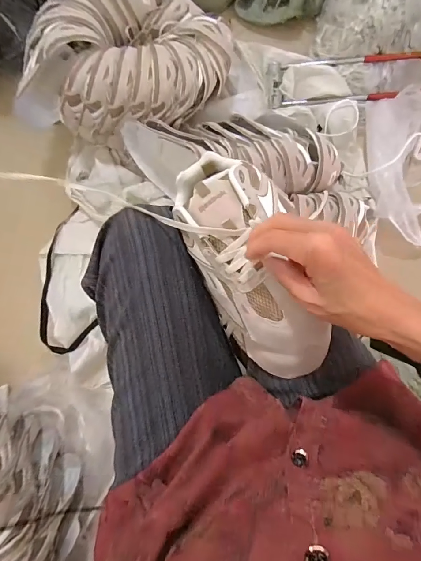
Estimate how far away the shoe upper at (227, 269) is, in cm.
37.6
